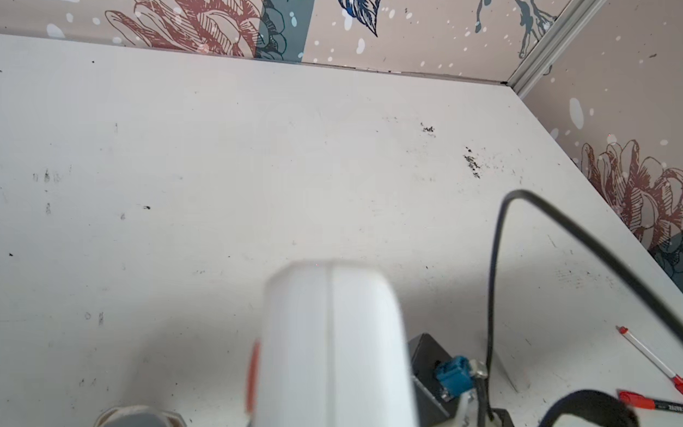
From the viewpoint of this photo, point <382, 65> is 72.9 centimetres away.
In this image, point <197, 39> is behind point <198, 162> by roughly 12.5 centimetres.
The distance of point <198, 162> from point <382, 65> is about 45.6 centimetres.
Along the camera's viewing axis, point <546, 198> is 65.4 centimetres out.
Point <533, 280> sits 52.9 centimetres from the camera.
